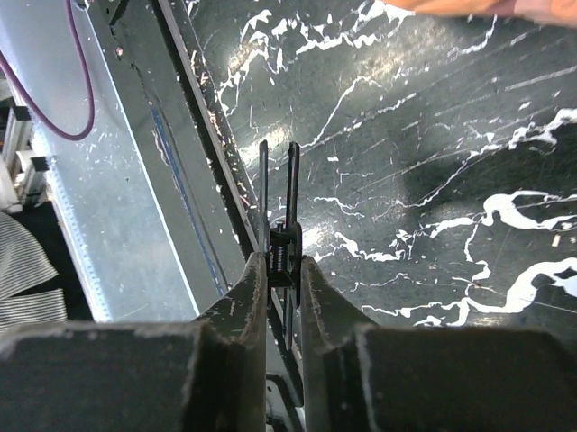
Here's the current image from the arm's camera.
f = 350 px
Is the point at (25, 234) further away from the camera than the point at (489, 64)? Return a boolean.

true

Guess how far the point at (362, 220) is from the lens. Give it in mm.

241 mm

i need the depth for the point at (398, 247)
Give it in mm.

228 mm

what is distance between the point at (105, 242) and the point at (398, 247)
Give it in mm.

512 mm

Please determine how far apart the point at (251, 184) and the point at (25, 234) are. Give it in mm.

820 mm

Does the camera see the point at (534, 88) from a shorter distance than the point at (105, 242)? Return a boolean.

true

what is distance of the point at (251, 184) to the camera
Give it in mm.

310 mm

